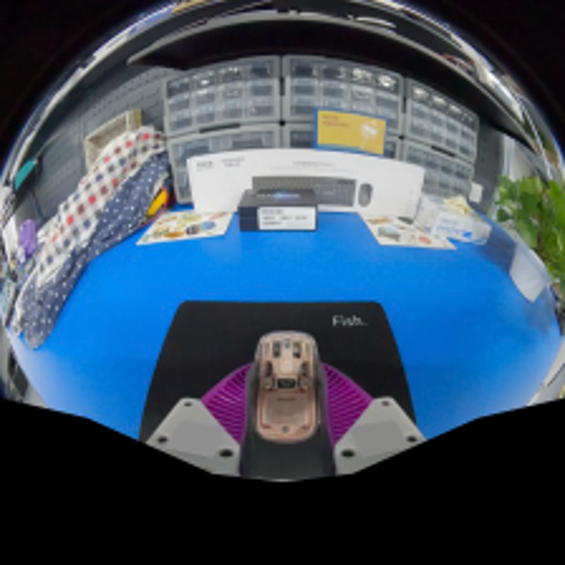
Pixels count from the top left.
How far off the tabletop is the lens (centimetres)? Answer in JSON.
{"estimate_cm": 20.3}
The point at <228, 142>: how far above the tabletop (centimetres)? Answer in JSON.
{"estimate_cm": 16.5}
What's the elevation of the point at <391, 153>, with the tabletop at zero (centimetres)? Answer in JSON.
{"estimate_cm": 15.4}
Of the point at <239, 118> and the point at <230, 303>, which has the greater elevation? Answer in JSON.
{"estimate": "point at <239, 118>"}
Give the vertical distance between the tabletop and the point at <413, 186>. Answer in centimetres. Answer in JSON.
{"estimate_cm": 8.9}
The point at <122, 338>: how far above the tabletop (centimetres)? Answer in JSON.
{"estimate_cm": 0.0}
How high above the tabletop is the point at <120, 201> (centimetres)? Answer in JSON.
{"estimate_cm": 9.7}
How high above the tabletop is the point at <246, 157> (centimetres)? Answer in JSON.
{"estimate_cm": 13.1}
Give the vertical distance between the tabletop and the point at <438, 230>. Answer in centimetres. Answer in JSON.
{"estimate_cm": 1.5}
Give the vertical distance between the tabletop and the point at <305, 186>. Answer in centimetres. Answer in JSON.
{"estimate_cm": 6.3}
